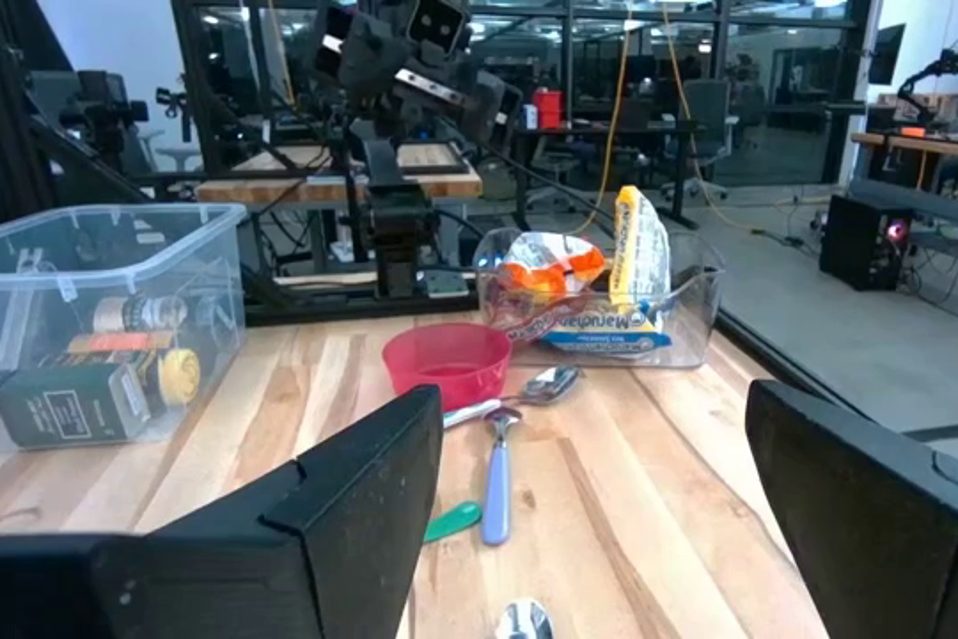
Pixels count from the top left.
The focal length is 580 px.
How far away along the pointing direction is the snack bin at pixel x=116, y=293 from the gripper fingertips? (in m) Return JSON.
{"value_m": 0.296}
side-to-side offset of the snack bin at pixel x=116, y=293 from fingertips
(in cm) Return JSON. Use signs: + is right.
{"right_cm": -32.7}
